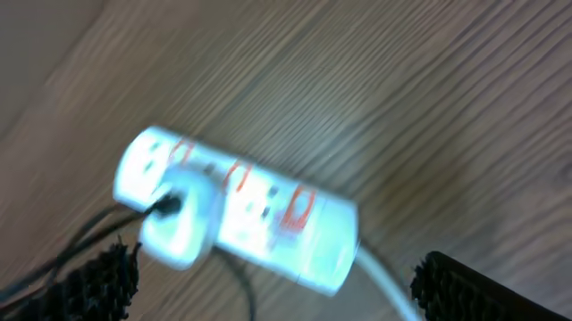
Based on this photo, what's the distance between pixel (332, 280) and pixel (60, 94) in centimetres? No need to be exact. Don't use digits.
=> thirty-two centimetres
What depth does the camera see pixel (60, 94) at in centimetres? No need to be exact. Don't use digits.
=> thirty centimetres
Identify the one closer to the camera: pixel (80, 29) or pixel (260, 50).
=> pixel (260, 50)
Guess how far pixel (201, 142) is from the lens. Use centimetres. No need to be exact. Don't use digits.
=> twenty-six centimetres
